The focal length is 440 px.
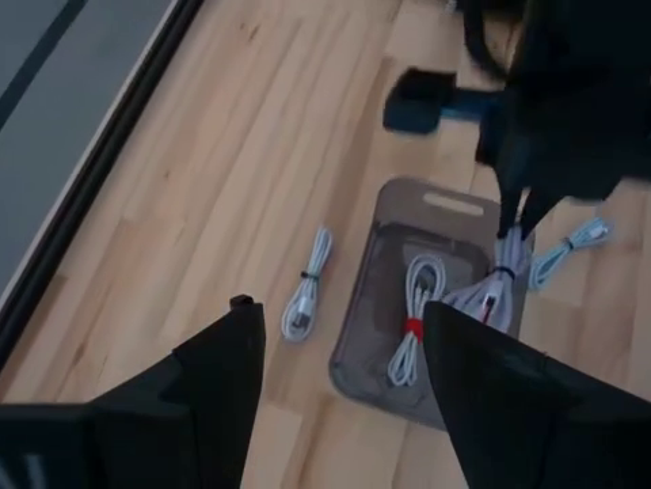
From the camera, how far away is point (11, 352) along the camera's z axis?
1.391ft

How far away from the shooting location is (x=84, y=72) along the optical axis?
166.1 centimetres

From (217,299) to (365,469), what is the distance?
21.4 centimetres

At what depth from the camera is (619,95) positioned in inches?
7.72

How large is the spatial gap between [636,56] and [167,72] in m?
0.504

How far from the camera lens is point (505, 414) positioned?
0.072 m

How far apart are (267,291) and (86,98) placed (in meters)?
1.562

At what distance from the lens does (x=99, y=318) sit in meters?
0.437

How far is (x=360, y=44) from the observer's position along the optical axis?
563mm

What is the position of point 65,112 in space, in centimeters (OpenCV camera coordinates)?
(-96.9, -49.3, 159.9)

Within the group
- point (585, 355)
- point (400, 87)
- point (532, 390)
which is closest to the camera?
point (532, 390)

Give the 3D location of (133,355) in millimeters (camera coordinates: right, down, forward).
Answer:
(-190, 109, 426)

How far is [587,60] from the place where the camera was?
19.6cm

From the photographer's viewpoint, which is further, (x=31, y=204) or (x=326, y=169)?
(x=31, y=204)

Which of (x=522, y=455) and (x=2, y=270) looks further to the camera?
(x=2, y=270)

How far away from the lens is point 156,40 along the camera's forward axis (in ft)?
1.793

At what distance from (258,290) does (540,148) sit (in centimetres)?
30.5

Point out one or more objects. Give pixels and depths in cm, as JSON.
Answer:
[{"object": "tray", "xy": [372, 374], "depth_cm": 42.3}]
